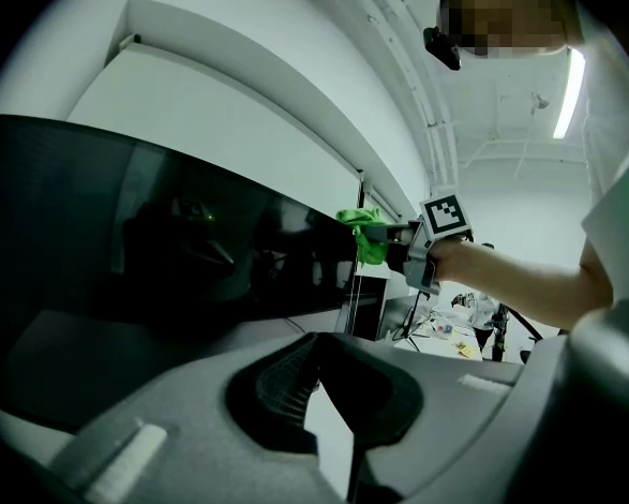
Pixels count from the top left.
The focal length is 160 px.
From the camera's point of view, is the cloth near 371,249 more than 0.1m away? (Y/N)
Y.
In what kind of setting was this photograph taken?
An indoor room with white walls
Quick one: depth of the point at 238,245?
0.167m.
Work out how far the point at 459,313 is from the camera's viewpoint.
1.472m.
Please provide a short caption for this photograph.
A person uses a hand-held gripper to hold a green cloth against the edge of a large dark screen.
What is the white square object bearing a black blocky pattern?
It is a fiducial marker attached to a hand-held gripper.
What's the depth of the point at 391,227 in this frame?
0.270m.
